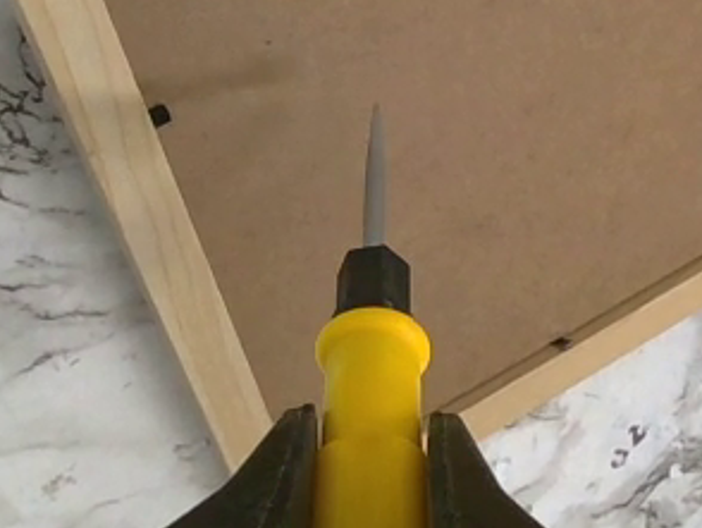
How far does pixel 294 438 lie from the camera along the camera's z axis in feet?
0.413

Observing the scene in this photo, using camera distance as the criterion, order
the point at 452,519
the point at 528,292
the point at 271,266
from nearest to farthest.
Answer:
the point at 452,519
the point at 271,266
the point at 528,292

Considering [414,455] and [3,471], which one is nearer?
[414,455]

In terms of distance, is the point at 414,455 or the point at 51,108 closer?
the point at 414,455

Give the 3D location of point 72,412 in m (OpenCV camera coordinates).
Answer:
(-0.071, 0.038, 0.242)

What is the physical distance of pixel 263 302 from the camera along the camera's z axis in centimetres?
23.7

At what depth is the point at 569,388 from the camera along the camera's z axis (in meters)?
0.326

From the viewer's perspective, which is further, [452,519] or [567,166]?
[567,166]

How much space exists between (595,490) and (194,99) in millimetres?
224

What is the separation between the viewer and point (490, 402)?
0.284 meters

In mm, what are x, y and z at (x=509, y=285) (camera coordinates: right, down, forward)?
(47, 7, 275)

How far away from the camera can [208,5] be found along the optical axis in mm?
204

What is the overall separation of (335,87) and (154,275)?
0.061 metres

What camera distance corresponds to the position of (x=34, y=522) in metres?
0.245

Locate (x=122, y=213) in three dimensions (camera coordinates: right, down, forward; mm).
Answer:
(-50, -11, 211)

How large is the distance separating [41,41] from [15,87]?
0.029 meters

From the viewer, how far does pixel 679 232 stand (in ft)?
0.992

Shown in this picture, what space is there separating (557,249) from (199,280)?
0.366 ft

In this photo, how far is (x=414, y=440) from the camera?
0.445 feet

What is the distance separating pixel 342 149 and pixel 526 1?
62mm

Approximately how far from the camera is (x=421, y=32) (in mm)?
230

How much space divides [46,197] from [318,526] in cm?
15.2

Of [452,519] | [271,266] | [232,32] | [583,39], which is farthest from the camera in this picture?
[583,39]
